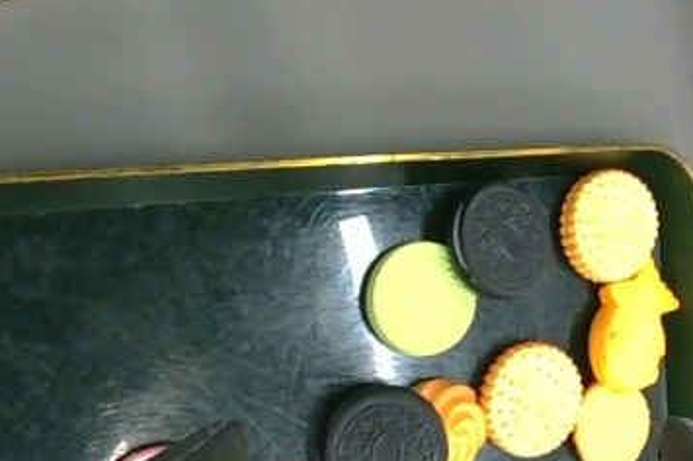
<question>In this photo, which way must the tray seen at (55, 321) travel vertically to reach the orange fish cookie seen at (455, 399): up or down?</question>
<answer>down</answer>
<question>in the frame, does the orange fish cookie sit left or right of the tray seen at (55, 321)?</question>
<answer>right</answer>
